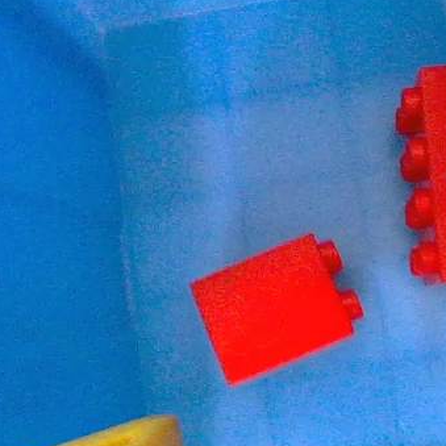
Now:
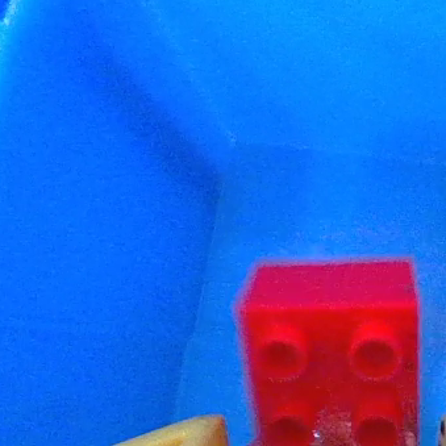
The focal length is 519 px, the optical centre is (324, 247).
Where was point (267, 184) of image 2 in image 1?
[149, 62]
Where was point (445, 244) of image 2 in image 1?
[330, 67]
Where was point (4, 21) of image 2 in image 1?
out of view
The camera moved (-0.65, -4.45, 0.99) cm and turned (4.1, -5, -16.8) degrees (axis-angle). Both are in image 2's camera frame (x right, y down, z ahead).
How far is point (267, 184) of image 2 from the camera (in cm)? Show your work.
Same point in image 1: (149, 62)
Lens distortion: small
Corrected for the turn = (149, 62) rotated by (-4.1, 5, 16.8) degrees = (253, 72)
Disparity in y = 72 - 184 = -112 px
Pixels from centre = 72 - 247 = -175 px
Depth = (focal length * move down - pixels from centre * move ahead) / disparity = (519 * (-4.45) - (-175) * 0.99) / (-112) = (-2309.55 - (-173.25)) / (-112) = -2136.3 / (-112) = 19.1 cm
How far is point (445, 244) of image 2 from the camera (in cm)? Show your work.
Same point in image 1: (330, 67)
Lens distortion: small
Corrected for the turn = (330, 67) rotated by (-4.1, 5, 16.8) degrees = (420, 122)
Disparity in y = 122 - 244 = -122 px
Pixels from centre = 122 - 247 = -125 px
Depth = (focal length * move down - pixels from centre * move ahead) / disparity = (519 * (-4.45) - (-125) * 0.99) / (-122) = (-2309.55 - (-123.75)) / (-122) = -2185.8 / (-122) = 17.9 cm
